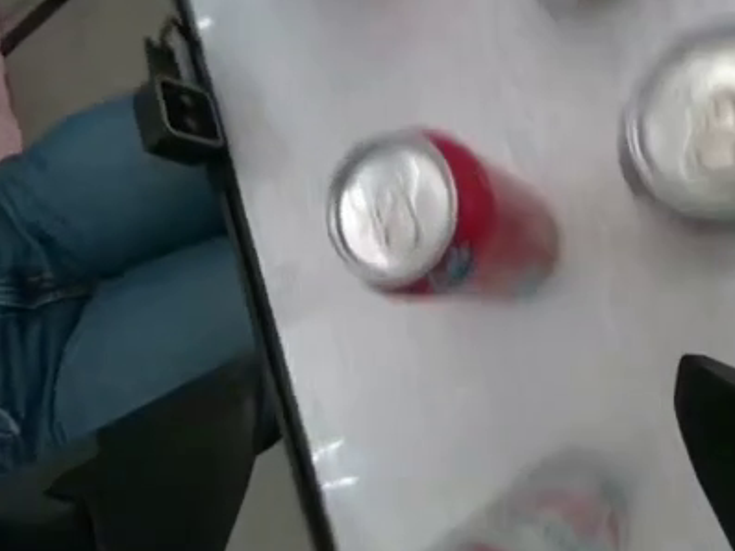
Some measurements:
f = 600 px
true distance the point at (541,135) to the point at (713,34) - 15 cm.
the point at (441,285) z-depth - 22 cm.
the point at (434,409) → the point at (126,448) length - 29 cm.
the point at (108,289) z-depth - 61 cm.
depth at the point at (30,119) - 205 cm.
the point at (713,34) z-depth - 17 cm.
